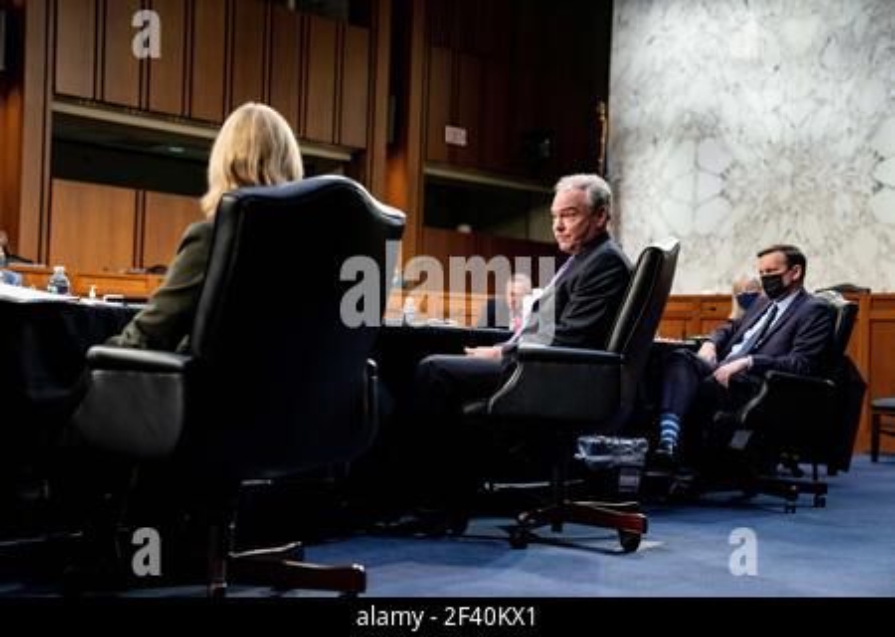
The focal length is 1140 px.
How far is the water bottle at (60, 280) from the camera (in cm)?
386.1
